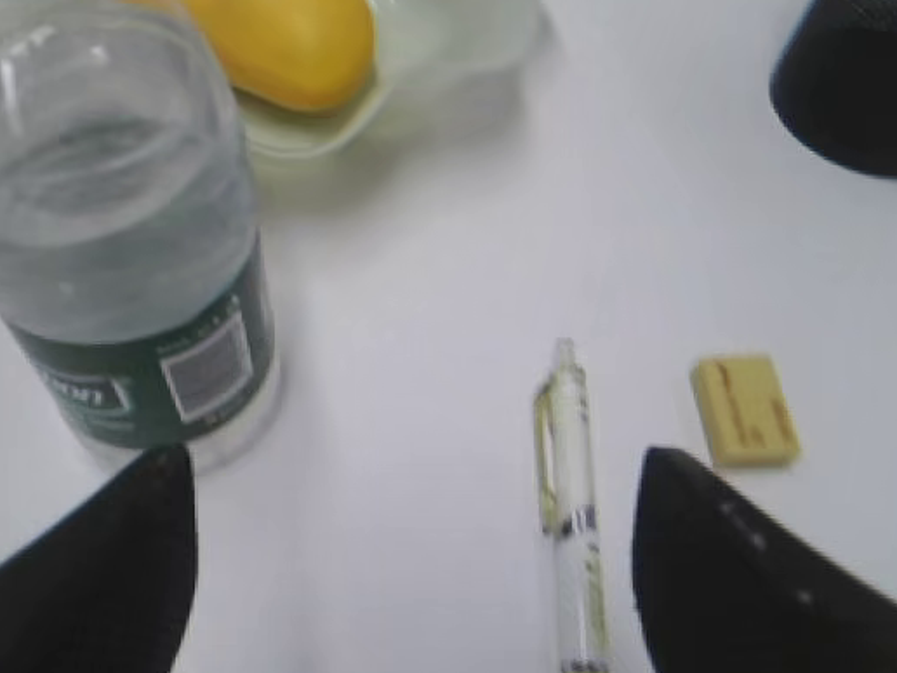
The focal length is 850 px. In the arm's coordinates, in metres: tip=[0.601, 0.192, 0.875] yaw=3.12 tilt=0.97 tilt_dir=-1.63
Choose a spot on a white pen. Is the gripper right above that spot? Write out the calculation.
White pen: at (571, 538)
Going straight down, the gripper lands at: (379, 656)
Gap right in the image ≈ 0.048 m
Gap up in the image ≈ 0.027 m
Image right, in the arm's axes = (cos(yaw), sin(yaw)) = (cos(3.12), sin(3.12)) = (-1.000, 0.022)
Image up, in the arm's axes = (-sin(yaw), cos(yaw)) = (-0.022, -1.000)
Move = gap right × image right + gap up × image up = 0.048 × (-1.000, 0.022) + 0.027 × (-0.022, -1.000) = (-0.049, -0.026) m
New position = tip + move = (0.601, 0.192) + (-0.049, -0.026) = (0.552, 0.166) m
Distance to move = √((-0.049)² + (-0.026)²) = 0.055 m
Lined up (within 0.02 m)? 0.055 ≥ 0.02, so no
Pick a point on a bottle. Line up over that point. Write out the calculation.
Bottle: at (99, 225)
Going straight down, the gripper lands at: (379, 656)
Gap right in the image ≈ -0.054 m
Gap up in the image ≈ 0.051 m
Image right, in the arm's axes = (cos(yaw), sin(yaw)) = (cos(3.12), sin(3.12)) = (-1.000, 0.022)
Image up, in the arm's axes = (-sin(yaw), cos(yaw)) = (-0.022, -1.000)
Move = gap right × image right + gap up × image up = -0.054 × (-1.000, 0.022) + 0.051 × (-0.022, -1.000) = (0.053, -0.052) m
New position = tip + move = (0.601, 0.192) + (0.053, -0.052) = (0.654, 0.140) m
Distance to move = √(0.053² + (-0.052)²) = 0.074 m
Lined up before moving (within 0.02 m)? 0.074 ≥ 0.02, so no
